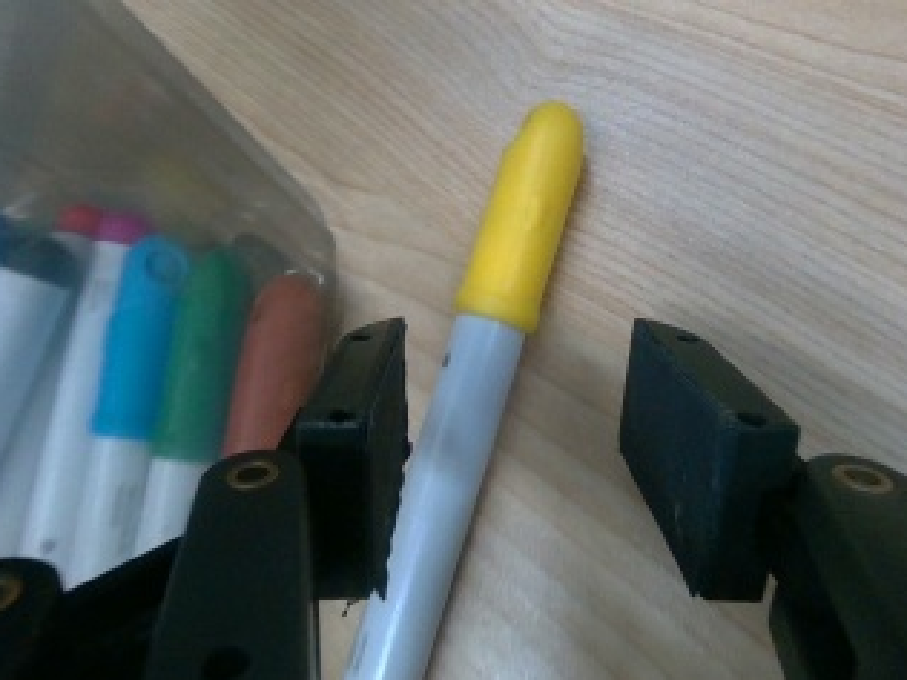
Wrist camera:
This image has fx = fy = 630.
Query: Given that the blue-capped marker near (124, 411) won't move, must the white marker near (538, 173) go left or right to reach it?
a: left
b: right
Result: a
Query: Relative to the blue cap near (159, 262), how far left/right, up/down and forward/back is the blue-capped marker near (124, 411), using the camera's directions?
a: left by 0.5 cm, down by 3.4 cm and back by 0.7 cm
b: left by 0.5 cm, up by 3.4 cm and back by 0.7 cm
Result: a
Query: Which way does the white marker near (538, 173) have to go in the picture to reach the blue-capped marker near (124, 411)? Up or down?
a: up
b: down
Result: b
